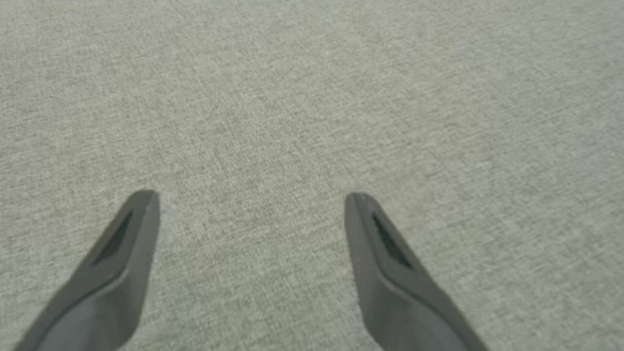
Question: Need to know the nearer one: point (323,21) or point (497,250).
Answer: point (497,250)

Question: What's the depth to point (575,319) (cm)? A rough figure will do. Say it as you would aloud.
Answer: thirteen centimetres

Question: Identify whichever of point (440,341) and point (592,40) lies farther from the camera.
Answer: point (592,40)

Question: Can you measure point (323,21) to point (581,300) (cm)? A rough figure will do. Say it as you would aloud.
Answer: sixteen centimetres

